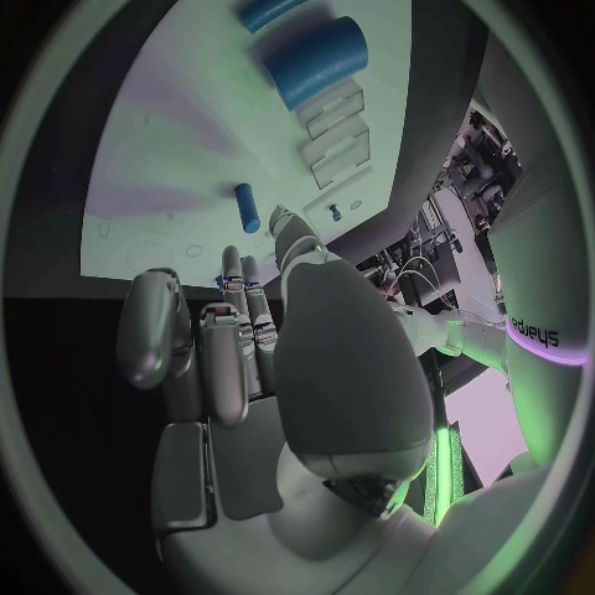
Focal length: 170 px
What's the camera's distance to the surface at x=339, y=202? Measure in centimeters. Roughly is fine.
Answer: Approximately 23 cm
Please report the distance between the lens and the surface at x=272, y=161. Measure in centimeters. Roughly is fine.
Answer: Approximately 14 cm
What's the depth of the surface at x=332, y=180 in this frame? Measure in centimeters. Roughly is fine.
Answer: Approximately 17 cm
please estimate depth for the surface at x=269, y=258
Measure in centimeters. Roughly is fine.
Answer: Approximately 33 cm
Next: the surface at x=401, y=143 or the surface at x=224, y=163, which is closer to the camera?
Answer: The surface at x=224, y=163
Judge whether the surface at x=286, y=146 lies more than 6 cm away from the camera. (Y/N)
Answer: Y
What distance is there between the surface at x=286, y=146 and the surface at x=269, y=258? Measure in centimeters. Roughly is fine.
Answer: Approximately 20 cm
